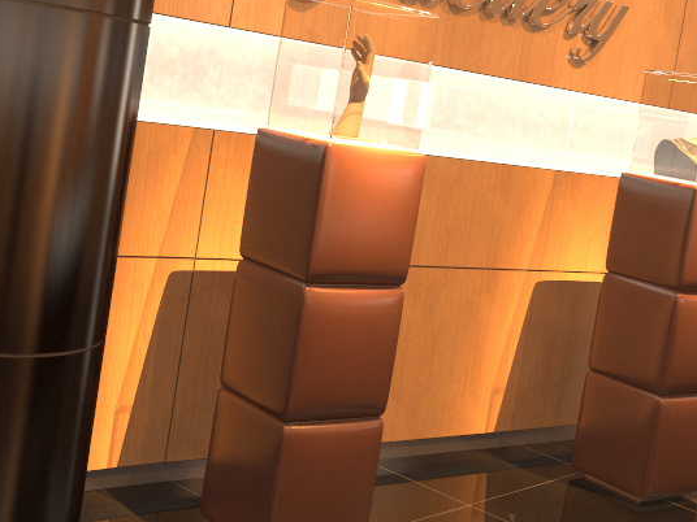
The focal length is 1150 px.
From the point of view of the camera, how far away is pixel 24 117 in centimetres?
270

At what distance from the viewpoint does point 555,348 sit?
599 centimetres

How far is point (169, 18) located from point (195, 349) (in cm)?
132

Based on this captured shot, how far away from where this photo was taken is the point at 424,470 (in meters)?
5.42

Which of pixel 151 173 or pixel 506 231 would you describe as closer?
pixel 151 173

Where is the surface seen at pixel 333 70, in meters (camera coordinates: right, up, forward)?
(-0.05, 0.65, 3.89)

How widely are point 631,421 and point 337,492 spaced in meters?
1.82

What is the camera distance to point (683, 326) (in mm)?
5251

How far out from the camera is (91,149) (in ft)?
9.25

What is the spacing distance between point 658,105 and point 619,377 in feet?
4.25

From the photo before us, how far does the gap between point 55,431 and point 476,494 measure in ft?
8.82

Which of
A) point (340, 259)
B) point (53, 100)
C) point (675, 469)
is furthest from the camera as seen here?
point (675, 469)

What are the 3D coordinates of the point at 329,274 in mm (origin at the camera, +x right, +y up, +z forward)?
(-64, -45, 3972)

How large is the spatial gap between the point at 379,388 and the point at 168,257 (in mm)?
986

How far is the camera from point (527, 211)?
5.66 meters

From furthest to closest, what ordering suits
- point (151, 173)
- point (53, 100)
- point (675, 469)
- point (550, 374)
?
point (550, 374) → point (675, 469) → point (151, 173) → point (53, 100)

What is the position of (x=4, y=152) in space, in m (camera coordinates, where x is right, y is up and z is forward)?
(-0.80, 0.25, 2.71)

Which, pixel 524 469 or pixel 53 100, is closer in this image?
pixel 53 100

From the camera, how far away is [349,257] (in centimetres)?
400

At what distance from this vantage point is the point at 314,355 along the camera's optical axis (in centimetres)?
399

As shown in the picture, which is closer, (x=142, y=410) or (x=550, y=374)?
(x=142, y=410)

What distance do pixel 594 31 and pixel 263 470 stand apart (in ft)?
9.39

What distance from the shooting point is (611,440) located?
549 centimetres
